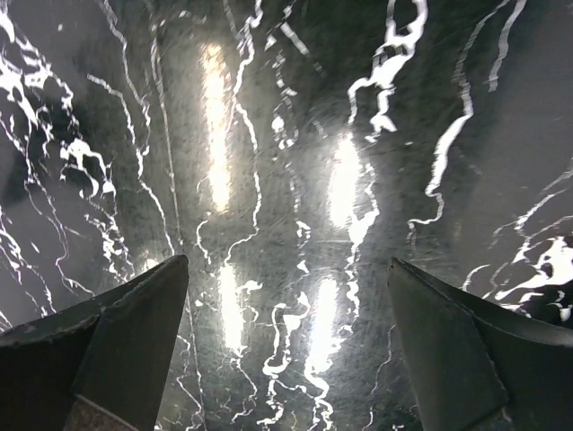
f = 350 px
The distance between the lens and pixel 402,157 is 197mm.
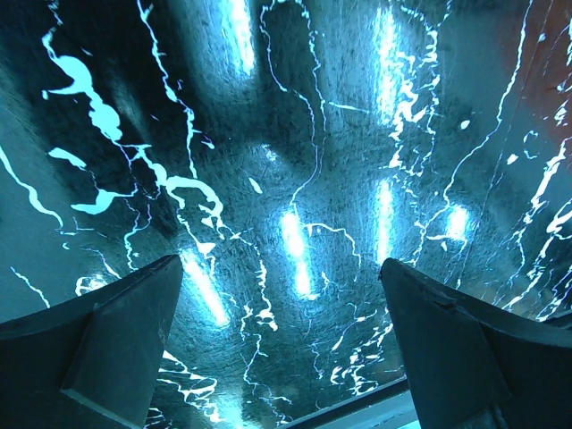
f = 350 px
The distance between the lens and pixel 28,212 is 127mm.
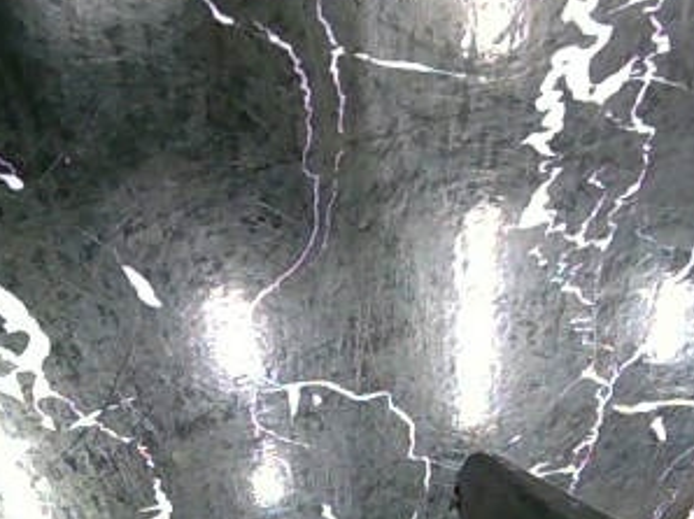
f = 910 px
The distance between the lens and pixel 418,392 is 177mm.
